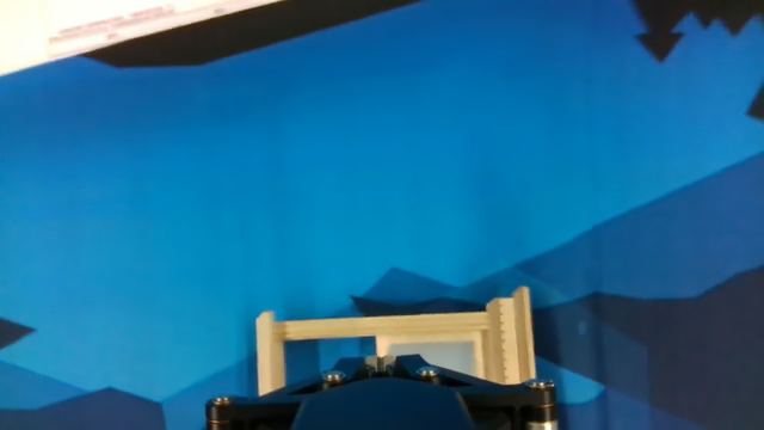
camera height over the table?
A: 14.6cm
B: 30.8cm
B: 30.8cm
